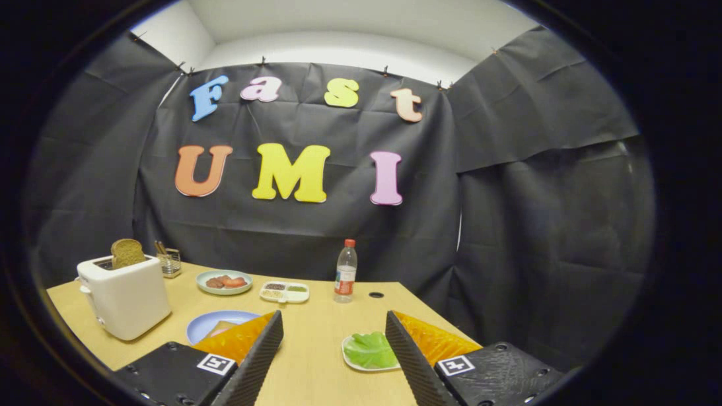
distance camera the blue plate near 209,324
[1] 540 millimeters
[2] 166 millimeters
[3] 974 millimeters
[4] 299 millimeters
[4]
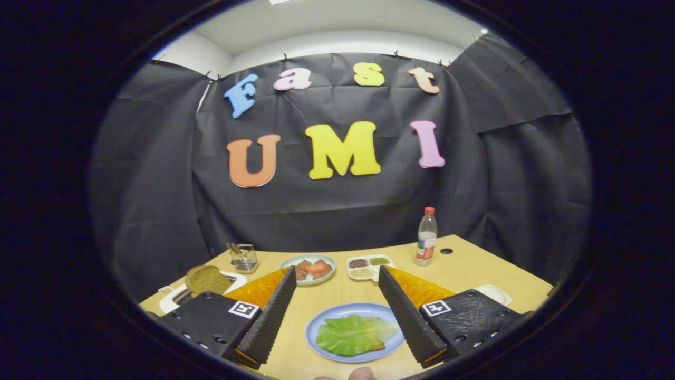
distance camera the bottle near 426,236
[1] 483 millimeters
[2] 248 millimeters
[1]
